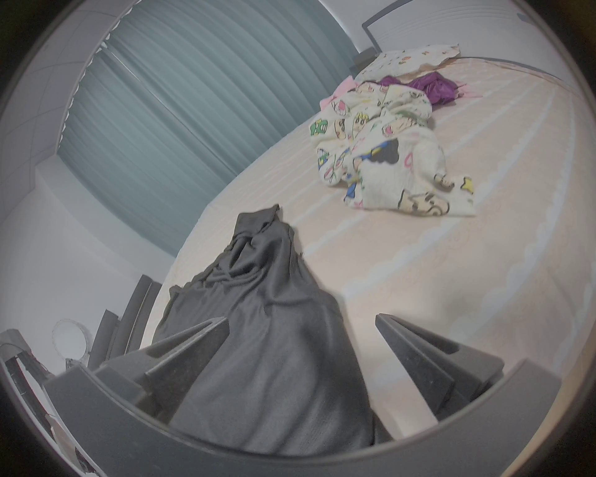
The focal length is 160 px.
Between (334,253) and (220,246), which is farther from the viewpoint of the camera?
(220,246)

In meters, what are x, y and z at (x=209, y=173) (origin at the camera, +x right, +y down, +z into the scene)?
(-0.907, -0.675, 1.465)

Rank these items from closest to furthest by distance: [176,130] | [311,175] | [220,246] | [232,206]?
[311,175] → [220,246] → [232,206] → [176,130]

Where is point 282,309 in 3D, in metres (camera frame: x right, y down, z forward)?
(-0.016, 0.074, 0.162)

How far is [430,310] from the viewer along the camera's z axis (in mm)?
90

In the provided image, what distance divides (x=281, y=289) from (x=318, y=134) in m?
0.32

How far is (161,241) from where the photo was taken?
1.87m

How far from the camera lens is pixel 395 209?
0.16 meters

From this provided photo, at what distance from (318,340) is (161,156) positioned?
6.648 ft

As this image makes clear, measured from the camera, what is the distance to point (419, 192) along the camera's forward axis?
0.13m

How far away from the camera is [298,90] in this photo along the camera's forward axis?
43.57 inches

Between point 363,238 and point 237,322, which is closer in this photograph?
point 363,238

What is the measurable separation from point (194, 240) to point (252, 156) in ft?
3.54

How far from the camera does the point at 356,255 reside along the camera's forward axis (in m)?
0.16

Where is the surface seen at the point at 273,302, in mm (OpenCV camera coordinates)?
(-27, 71, 174)

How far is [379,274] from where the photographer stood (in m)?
0.13

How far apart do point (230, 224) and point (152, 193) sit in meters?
1.83

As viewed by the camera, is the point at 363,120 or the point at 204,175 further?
the point at 204,175

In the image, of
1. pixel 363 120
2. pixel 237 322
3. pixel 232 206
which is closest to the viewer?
pixel 237 322

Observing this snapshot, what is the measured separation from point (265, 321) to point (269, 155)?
35.80 inches

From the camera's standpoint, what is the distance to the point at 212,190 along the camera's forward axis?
159.0 cm

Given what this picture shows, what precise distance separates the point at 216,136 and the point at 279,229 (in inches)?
61.68

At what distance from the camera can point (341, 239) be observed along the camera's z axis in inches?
7.24
